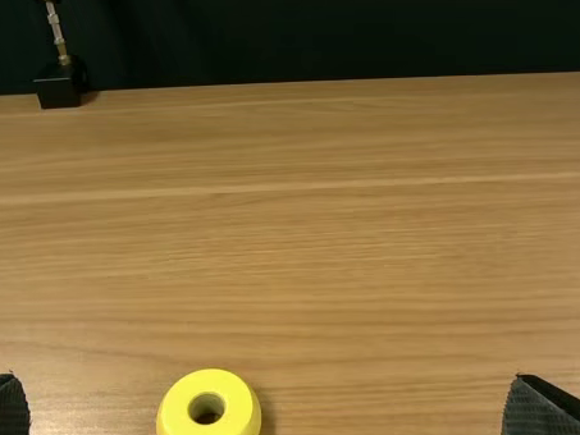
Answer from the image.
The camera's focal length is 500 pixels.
I want to know how far pixel <467, 402> is from the camera. No need to be exact.

~255 mm

In this photo, does pixel <115, 410> lie less than 300 mm from the point the shot was taken from?

yep

Is pixel <19, 68> more in the foreground than pixel <414, 417>?

nope

Now determine: pixel <53, 161> or pixel <521, 41>, which is farther from the camera?

pixel <521, 41>

For this image, determine the depth of pixel <432, 79>. No need to be exact.

~608 mm

Let me check the distance from pixel <115, 410> to pixel <467, 402>. No need to be exact.

~180 mm

